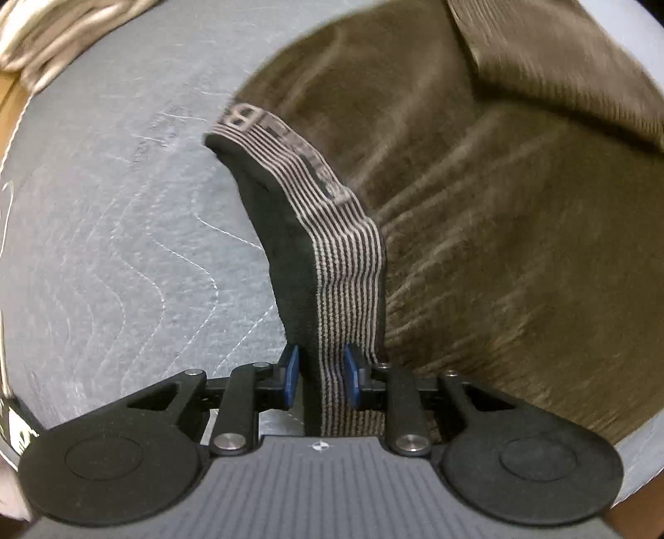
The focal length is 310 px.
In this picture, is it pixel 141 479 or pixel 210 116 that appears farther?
pixel 210 116

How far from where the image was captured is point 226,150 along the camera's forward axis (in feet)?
0.635

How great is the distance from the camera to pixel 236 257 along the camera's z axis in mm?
222

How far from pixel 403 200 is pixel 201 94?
0.864 feet

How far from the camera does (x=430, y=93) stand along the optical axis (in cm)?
17.9

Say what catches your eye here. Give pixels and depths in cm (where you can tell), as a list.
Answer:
- brown pants [498,249]: 16.5 cm
- striped waistband [345,265]

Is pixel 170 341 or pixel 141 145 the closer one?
pixel 170 341

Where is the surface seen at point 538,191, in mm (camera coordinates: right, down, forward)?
(133, -56, 162)

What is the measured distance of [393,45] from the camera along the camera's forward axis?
0.197 meters

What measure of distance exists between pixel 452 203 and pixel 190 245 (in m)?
0.198

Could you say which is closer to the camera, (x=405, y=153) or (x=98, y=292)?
(x=405, y=153)

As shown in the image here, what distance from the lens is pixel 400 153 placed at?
0.576 feet

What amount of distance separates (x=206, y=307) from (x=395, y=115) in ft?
0.631

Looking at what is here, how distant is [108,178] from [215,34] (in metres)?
0.244

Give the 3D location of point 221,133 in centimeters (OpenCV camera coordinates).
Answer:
(-7.7, -10.2, 19.2)

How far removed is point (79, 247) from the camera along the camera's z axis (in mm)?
271

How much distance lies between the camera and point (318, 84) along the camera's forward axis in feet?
0.626

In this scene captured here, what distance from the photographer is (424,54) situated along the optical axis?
19.0 cm
